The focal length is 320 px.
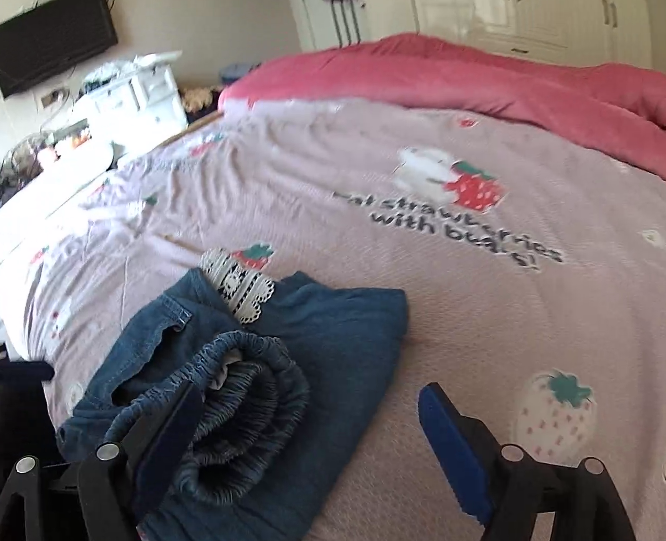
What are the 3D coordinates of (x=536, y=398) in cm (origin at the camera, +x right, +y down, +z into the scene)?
(12.9, 7.5, 15.9)

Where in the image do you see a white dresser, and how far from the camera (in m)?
(130, 99), 1.288 m

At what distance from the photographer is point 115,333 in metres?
0.269

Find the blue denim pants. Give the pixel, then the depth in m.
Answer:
(334, 335), 0.191 m

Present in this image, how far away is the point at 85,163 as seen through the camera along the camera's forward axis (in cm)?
115.4

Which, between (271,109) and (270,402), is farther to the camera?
(271,109)

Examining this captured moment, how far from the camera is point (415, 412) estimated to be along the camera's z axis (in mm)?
170

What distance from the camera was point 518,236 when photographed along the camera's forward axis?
0.922 feet

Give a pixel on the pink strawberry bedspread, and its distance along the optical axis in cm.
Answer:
[470,324], 21.3 cm

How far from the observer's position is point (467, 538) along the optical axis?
10.7cm

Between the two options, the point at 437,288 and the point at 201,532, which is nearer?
the point at 201,532

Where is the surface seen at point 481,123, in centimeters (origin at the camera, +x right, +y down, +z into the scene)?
(27.3, -27.2, 50.0)

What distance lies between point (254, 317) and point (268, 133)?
20.57 inches

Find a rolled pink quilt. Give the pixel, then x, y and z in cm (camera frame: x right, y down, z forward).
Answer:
[497, 84], at (33.5, -38.3, 50.8)

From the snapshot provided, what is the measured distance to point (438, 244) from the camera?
28.7 cm

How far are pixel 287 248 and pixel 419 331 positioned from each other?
16.4 cm

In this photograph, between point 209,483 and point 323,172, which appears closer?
point 209,483

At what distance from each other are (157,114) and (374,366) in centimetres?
187.1

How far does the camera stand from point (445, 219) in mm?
314

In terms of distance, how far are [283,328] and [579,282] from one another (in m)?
0.253

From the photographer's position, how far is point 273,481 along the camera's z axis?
135 mm
